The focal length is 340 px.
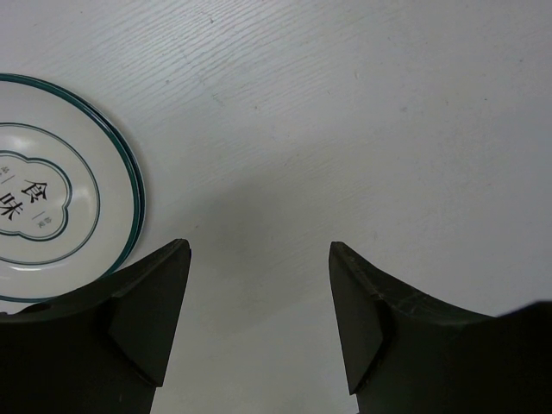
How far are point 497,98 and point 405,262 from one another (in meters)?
0.176

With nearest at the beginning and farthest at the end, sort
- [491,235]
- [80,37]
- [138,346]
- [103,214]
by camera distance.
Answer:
[138,346], [80,37], [103,214], [491,235]

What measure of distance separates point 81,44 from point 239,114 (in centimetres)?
12.8

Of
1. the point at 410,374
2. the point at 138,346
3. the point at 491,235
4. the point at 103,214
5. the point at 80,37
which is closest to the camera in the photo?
the point at 410,374

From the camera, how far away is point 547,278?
0.379m

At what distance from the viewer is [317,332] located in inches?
14.05

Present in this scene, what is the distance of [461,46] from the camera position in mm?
292

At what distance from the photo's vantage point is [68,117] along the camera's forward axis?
0.262 metres

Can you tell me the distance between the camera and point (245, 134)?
11.34 inches

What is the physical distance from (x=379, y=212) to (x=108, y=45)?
271mm

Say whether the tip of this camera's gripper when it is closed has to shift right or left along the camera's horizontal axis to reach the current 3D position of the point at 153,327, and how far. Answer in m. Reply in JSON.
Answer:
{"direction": "left", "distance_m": 0.032}

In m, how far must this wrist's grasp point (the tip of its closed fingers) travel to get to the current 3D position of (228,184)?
0.157

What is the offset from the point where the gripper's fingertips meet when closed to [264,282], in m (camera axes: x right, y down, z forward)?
(0.000, 0.054, 0.181)

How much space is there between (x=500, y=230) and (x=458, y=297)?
0.084 metres

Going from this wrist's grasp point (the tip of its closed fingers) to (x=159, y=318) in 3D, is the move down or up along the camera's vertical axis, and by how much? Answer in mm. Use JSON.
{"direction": "down", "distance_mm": 20}

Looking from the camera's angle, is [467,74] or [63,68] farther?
[467,74]

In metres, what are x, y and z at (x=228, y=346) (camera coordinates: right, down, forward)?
(-0.042, 0.140, 0.347)

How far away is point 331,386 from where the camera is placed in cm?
38.1

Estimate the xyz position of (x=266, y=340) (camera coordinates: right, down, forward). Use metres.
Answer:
(-0.003, 0.135, 0.351)

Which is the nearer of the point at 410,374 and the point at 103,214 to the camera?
the point at 410,374

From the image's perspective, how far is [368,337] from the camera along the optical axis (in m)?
0.089

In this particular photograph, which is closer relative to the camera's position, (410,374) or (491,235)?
(410,374)

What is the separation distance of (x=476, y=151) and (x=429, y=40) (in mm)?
113

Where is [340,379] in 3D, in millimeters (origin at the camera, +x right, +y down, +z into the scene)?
(80, 190, 379)

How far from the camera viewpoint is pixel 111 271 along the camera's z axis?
0.957 feet

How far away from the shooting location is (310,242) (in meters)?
0.325

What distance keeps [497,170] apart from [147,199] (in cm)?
33.4
